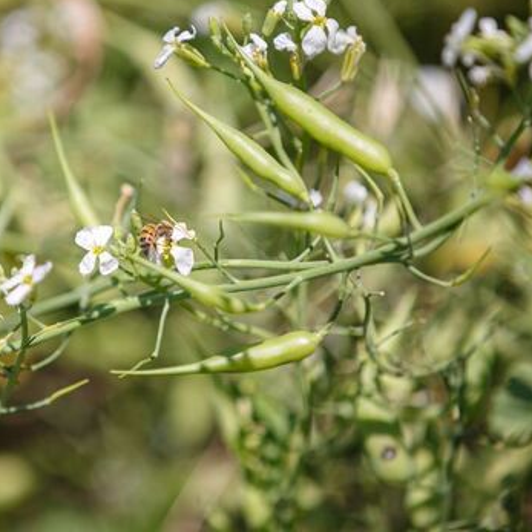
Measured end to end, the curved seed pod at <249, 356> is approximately 66 mm.
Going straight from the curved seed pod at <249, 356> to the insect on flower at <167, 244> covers 44 mm.
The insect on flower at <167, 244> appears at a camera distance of 472 mm.
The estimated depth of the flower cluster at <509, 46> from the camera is 531 mm.
